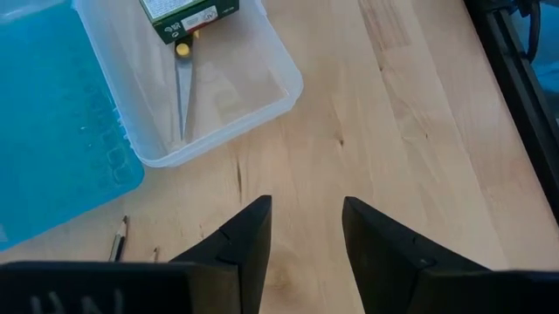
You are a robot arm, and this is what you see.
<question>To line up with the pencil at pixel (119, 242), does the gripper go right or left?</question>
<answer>Left.</answer>
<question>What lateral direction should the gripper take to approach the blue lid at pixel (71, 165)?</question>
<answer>Left.</answer>
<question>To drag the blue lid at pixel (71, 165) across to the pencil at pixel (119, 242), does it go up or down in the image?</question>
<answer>Down.</answer>
